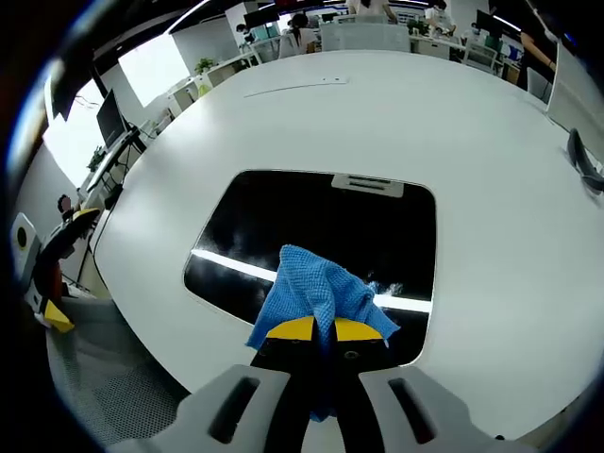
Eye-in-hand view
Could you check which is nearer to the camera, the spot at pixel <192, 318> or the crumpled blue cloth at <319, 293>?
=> crumpled blue cloth at <319, 293>
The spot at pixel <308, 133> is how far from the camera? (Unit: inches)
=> 10.3
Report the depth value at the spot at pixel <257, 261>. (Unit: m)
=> 0.167
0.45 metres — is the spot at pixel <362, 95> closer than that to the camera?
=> yes
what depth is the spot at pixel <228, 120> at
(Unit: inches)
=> 14.8
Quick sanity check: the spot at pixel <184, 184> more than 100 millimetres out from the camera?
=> yes
